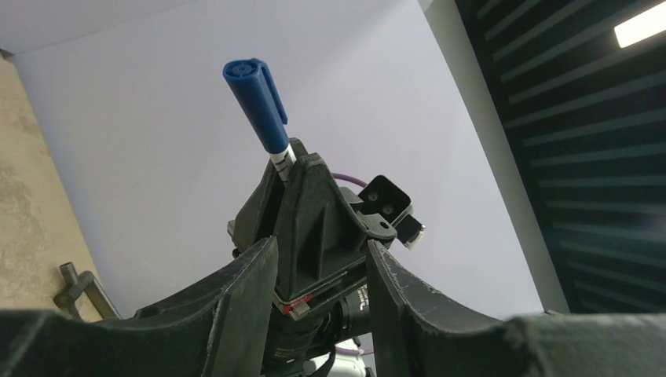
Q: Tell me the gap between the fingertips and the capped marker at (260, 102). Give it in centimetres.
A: 6.7
